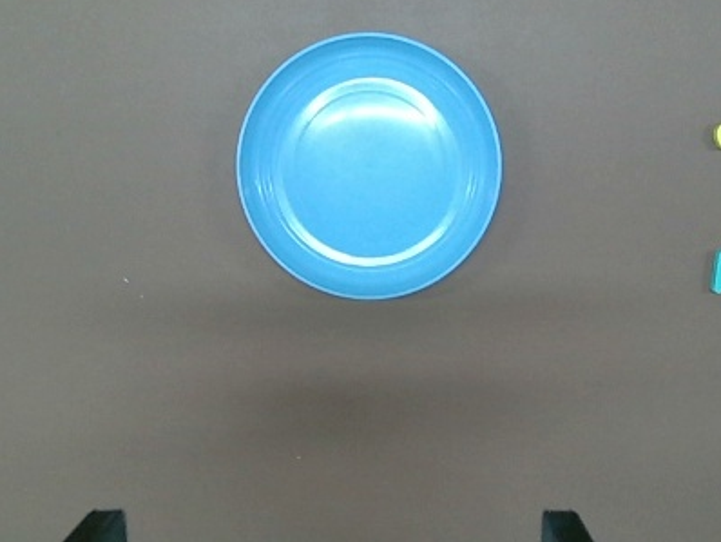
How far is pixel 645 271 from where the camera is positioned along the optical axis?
553 mm

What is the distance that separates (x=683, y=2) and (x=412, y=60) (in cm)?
21.1

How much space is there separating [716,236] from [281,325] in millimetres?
353

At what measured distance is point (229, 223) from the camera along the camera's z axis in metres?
0.556

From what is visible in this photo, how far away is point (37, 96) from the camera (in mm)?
544

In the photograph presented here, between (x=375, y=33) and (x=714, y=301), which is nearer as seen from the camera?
(x=375, y=33)

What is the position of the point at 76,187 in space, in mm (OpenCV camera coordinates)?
(-222, -66, 555)

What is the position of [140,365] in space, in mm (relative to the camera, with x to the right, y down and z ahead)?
(-179, 77, 579)

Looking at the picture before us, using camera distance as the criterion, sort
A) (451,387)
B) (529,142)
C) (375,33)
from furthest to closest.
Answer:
1. (451,387)
2. (529,142)
3. (375,33)

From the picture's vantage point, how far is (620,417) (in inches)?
22.59

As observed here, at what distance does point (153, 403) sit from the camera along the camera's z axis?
0.584 metres

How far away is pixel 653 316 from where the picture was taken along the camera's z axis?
559 millimetres

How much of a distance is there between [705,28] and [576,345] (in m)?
0.263

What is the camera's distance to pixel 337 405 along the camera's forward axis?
579mm

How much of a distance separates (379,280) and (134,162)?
212mm

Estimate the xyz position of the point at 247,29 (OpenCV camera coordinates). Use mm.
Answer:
(-86, -183, 530)

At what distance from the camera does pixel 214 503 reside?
598mm

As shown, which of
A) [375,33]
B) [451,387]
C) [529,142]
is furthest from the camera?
[451,387]

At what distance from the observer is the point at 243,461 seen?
0.590 metres

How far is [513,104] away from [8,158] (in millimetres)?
396

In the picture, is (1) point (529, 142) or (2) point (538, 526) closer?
(1) point (529, 142)

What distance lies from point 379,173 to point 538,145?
0.411 ft

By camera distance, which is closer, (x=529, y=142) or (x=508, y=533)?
(x=529, y=142)
